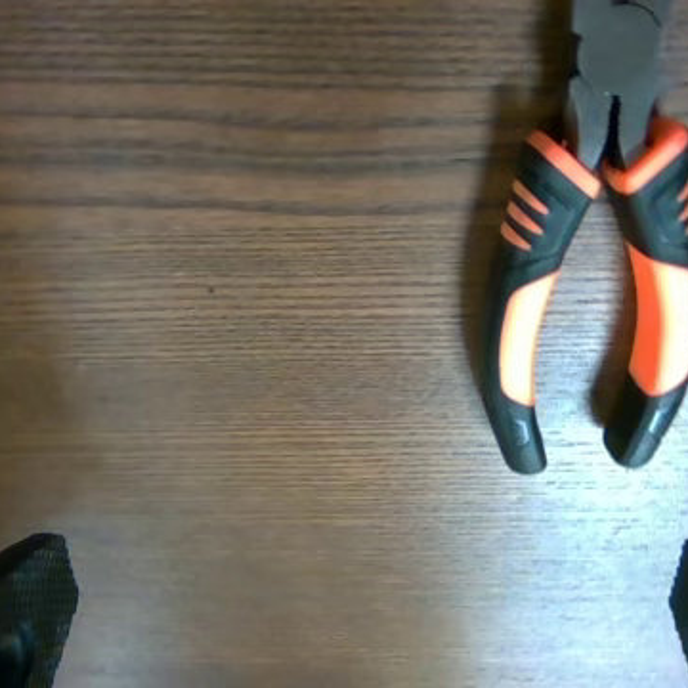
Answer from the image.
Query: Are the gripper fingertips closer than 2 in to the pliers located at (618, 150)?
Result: No
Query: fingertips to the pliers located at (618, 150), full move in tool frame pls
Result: Right: 2.0 in, up: 2.1 in, forward: 2.5 in
